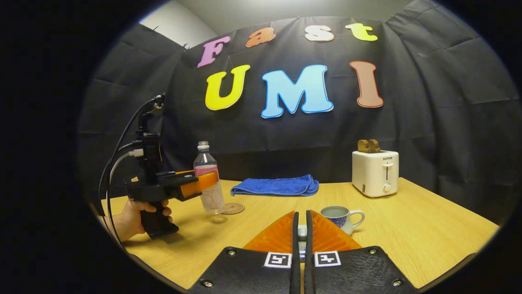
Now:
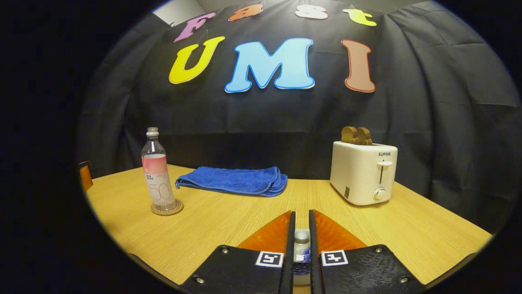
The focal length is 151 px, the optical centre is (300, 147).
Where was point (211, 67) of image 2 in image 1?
[244, 95]
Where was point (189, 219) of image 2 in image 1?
[251, 214]
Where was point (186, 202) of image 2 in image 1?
[245, 205]
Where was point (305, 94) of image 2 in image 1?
[327, 115]
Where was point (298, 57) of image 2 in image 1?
[317, 83]
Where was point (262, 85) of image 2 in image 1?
[292, 110]
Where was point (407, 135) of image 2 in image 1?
[414, 139]
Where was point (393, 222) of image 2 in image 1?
[397, 207]
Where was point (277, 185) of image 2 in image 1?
[311, 187]
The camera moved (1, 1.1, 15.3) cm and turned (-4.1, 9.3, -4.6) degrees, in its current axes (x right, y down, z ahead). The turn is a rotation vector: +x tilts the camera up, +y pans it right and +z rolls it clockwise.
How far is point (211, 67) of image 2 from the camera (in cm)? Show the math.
Same point in image 1: (244, 95)
Lens distortion: too large to triangulate
Depth ≈ 48.9 cm
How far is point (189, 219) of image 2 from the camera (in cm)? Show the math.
Same point in image 1: (251, 214)
Lens distortion: too large to triangulate
Depth ≈ 21.0 cm
